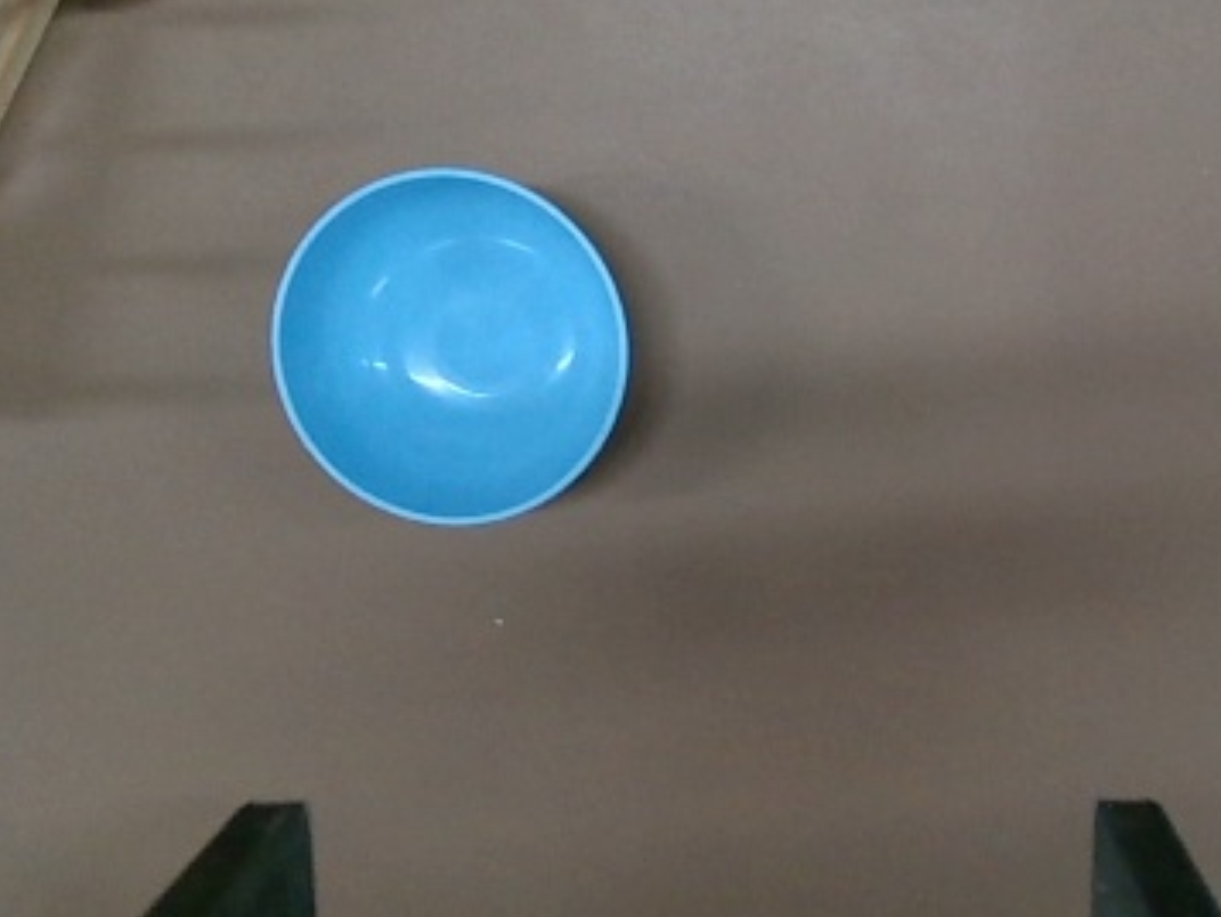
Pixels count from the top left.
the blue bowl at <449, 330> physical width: 13.2 cm.
